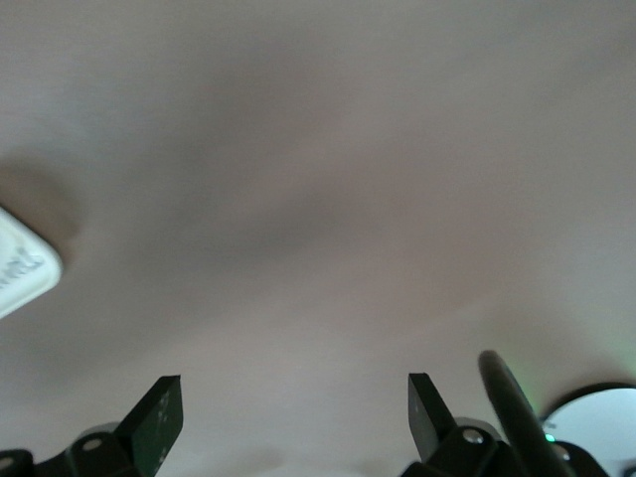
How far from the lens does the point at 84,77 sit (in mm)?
257

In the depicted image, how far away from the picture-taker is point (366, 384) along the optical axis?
0.47 m

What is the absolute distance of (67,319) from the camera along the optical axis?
385 mm

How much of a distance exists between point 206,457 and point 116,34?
1.804 ft

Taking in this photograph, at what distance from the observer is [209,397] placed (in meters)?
0.47

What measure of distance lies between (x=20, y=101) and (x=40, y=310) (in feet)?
0.69

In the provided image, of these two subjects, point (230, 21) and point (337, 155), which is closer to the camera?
point (230, 21)

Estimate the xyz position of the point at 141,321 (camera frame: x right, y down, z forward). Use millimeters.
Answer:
(-183, 83, 391)

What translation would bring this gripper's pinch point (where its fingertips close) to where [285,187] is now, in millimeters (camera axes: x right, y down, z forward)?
(-17, -103, 149)

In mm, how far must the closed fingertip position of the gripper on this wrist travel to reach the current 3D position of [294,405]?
364

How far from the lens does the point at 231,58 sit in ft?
0.84

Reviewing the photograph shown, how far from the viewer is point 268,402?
48.6cm

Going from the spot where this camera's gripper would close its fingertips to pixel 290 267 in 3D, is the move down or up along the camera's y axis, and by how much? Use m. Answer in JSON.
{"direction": "up", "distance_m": 0.034}

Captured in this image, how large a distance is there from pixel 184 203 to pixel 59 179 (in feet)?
0.31

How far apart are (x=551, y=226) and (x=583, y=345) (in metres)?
0.20

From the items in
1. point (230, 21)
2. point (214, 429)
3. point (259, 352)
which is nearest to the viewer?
point (230, 21)

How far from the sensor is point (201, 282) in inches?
14.43

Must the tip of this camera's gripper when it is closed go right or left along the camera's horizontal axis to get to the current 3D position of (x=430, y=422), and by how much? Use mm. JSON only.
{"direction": "right", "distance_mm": 44}

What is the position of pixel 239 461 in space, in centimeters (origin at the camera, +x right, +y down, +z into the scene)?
(-12.0, 33.1, 56.9)

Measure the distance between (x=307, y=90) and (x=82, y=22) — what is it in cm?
14.7

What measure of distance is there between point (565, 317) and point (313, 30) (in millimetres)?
395

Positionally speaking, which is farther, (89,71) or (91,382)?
(91,382)

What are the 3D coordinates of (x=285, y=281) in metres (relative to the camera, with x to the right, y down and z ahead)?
(-0.033, 0.040, 0.371)

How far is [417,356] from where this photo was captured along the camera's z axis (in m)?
0.45

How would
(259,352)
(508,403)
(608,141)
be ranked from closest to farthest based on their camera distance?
(508,403) → (608,141) → (259,352)

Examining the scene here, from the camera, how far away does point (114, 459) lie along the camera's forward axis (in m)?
0.10

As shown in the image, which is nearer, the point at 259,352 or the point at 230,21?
the point at 230,21
